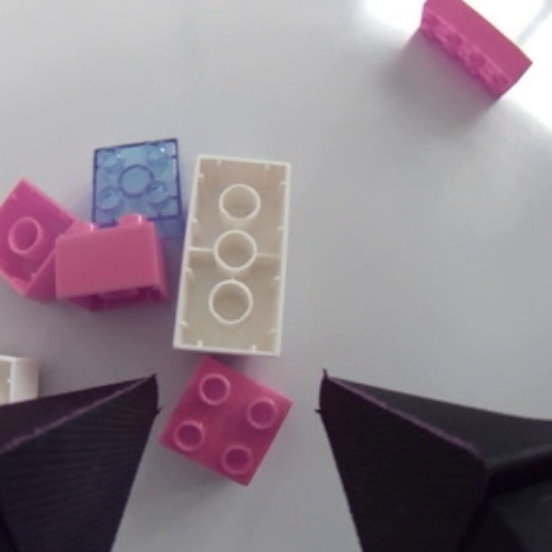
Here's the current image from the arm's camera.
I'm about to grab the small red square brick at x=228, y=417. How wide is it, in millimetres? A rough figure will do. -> 30 mm.
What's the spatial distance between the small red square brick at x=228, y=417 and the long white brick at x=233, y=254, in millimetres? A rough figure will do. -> 50 mm.
